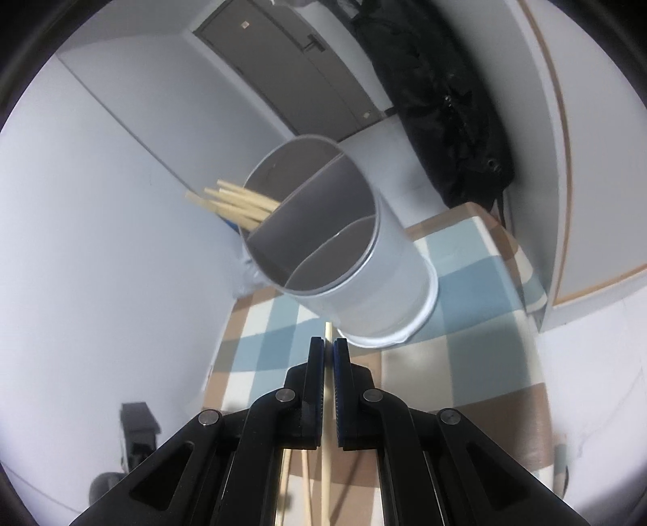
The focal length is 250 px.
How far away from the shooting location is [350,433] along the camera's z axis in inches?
2.59

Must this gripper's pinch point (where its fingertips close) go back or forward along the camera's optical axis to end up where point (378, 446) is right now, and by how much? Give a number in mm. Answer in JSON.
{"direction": "back", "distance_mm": 65}

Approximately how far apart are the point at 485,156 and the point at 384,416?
1.288ft

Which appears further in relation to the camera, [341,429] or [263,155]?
[263,155]

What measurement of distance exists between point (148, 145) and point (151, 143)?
3.6cm

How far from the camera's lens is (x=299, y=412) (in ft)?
0.245

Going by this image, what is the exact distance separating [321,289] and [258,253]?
6.6 cm

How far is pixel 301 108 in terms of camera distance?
6.599 ft

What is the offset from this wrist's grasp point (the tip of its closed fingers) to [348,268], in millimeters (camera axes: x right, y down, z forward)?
(11, -44, 36)

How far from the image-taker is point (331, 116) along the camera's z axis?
2052 mm

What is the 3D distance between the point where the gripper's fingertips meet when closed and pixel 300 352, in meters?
0.175

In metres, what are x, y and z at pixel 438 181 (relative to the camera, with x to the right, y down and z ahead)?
(0.197, -0.180, 0.399)

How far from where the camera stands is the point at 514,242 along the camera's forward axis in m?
0.299

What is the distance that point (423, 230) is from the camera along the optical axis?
28.6cm

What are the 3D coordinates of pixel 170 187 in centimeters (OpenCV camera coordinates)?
(-86.4, -50.1, 108.0)

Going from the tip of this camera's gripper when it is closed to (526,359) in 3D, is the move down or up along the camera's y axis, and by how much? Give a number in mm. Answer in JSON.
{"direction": "down", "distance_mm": 22}

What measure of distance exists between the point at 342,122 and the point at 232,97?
1091 millimetres

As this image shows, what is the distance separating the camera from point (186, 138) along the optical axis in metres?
1.221

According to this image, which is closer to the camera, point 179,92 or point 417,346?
point 417,346

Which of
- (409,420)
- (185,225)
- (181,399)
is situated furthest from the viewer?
(185,225)

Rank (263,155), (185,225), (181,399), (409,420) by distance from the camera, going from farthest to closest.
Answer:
(263,155), (185,225), (181,399), (409,420)

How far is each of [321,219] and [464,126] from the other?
0.275 meters

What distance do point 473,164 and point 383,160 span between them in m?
1.260

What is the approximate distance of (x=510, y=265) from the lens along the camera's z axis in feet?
0.986

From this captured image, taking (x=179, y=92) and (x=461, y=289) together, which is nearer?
(x=461, y=289)

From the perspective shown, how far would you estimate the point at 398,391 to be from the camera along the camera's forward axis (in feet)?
0.629

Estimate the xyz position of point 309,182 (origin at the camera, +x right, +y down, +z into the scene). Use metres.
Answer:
(-0.015, -0.075, 0.181)
